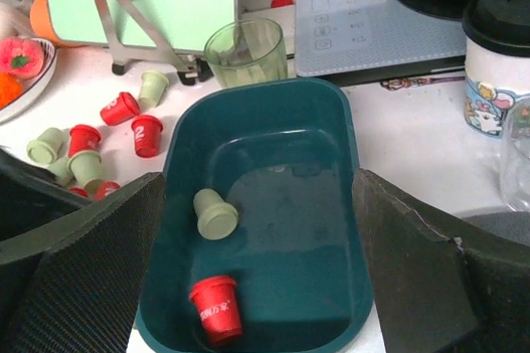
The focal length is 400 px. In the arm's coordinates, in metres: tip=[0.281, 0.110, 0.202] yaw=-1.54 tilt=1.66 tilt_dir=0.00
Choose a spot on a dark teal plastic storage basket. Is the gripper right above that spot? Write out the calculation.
Dark teal plastic storage basket: pixel (272, 145)
Where the gripper would land: (325, 345)
Error right in the image ≈ -0.031 m
Error up in the image ≈ 0.194 m
Image right, in the arm's axes = (cos(yaw), sin(yaw)) = (cos(-1.54), sin(-1.54)) = (0.031, -1.000)
Image up, in the arm's axes = (-sin(yaw), cos(yaw)) = (1.000, 0.031)
Move = error right × image right + error up × image up = -0.031 × (0.031, -1.000) + 0.194 × (1.000, 0.031) = (0.193, 0.037) m
New position = tip + move = (0.281, 0.110) + (0.193, 0.037) = (0.474, 0.147) m
Length of the move = √(0.193² + 0.037²) = 0.197 m
Lined up (within 0.02 m)? 0.197 ≥ 0.02, so no
